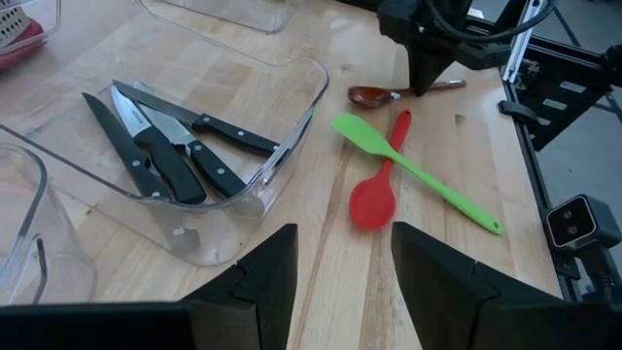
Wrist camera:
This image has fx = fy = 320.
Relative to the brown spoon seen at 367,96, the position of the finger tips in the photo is lower.
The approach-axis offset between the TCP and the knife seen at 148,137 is 18.5 centimetres.
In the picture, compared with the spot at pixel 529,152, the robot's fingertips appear lower.
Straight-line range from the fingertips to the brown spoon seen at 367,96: 30.6 centimetres.
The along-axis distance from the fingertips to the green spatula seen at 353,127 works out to 23.2 centimetres.
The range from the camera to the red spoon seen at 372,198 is 28.6 centimetres.
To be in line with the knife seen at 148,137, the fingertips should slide 16.2 centimetres to the left.
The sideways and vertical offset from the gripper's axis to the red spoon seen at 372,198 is 4.3 centimetres to the right and 6.0 centimetres down.
